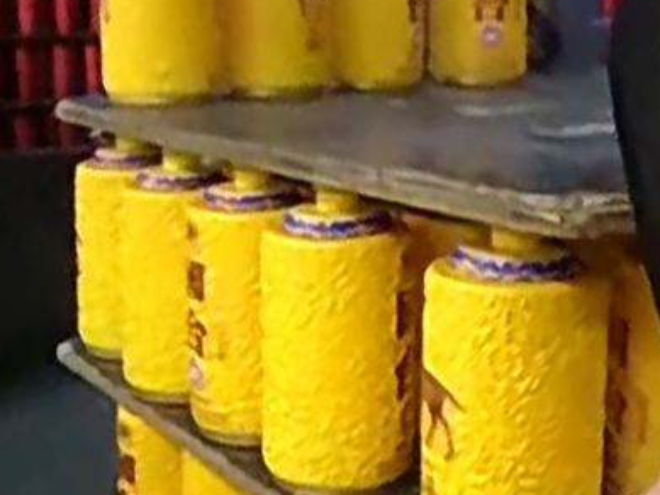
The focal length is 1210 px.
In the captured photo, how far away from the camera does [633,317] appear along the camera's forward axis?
64.6 cm

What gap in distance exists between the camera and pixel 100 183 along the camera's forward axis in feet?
3.260

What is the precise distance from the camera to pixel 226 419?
797 mm

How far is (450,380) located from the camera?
59.5 cm

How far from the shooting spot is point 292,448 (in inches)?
28.15

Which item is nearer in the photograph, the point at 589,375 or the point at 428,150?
the point at 589,375

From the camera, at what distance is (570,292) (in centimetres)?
57.7

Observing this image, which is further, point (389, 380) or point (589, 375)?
point (389, 380)

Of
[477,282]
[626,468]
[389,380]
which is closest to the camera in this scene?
[477,282]

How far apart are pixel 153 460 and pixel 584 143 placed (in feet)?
1.583

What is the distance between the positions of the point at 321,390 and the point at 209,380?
12.5 centimetres

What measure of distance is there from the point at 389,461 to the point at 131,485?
361 millimetres

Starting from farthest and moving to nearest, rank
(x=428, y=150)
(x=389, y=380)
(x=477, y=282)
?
(x=428, y=150), (x=389, y=380), (x=477, y=282)

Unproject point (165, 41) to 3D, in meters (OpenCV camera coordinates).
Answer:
(-0.136, -0.171, 0.997)

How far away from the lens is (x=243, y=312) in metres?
0.781

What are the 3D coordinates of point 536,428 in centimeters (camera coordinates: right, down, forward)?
(9.9, 8.6, 58.7)

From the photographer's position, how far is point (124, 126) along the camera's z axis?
996 mm

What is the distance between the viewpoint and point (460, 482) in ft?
1.981

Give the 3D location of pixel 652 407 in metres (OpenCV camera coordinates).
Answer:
(0.168, 0.083, 0.641)

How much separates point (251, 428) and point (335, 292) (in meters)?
0.145

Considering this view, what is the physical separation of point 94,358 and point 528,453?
507 millimetres
